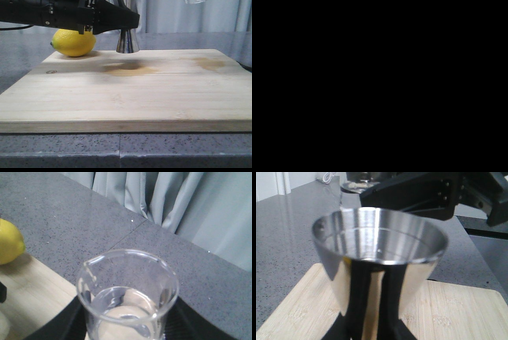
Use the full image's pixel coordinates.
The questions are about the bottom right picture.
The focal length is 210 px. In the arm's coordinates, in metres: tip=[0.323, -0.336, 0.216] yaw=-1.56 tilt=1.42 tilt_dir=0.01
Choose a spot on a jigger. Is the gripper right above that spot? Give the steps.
Jigger: pixel (379, 256)
Where the gripper would land: (368, 325)
Offset right in the image ≈ 0.003 m
Offset up in the image ≈ -0.002 m
Image right, in the arm's axes = (cos(yaw), sin(yaw)) = (cos(-1.56), sin(-1.56)) = (0.011, -1.000)
Image up, in the arm's axes = (-sin(yaw), cos(yaw)) = (1.000, 0.011)
Move = offset right × image right + offset up × image up = 0.003 × (0.011, -1.000) + (-0.002) × (1.000, 0.011) = (-0.002, -0.003) m
Goal = tip + move = (0.323, -0.336) + (-0.002, -0.003) = (0.321, -0.339) m
Distance to move = √((-0.002)² + (-0.003)²) = 0.004 m
Lined up (within 0.02 m)? 0.004 < 0.02, so yes
